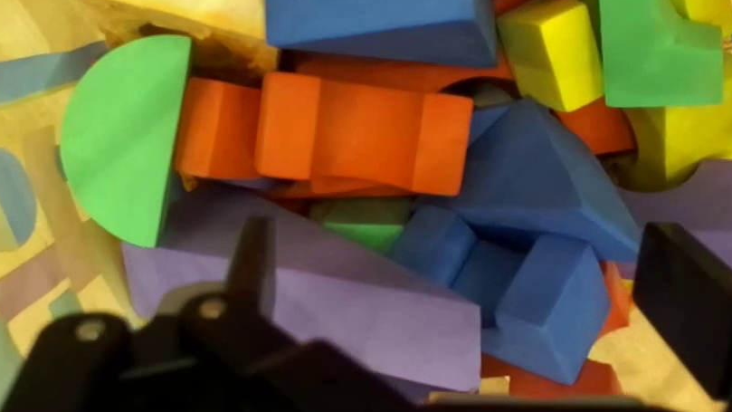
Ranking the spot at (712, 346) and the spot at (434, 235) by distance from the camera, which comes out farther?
The spot at (434, 235) sits farther back.
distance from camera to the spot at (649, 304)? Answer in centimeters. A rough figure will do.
Estimated at 16cm.
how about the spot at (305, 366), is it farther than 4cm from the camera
yep
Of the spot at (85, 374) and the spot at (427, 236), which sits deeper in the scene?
The spot at (427, 236) is farther.
